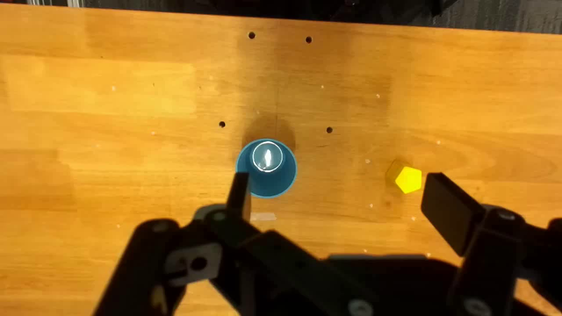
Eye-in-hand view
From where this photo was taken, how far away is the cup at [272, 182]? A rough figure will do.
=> 0.48 m
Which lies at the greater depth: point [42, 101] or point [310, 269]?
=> point [42, 101]
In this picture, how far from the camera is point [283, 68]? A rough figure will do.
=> 0.47 m
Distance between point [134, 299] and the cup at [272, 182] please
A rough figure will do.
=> 0.40 m
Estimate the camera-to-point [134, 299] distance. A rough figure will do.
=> 0.08 m
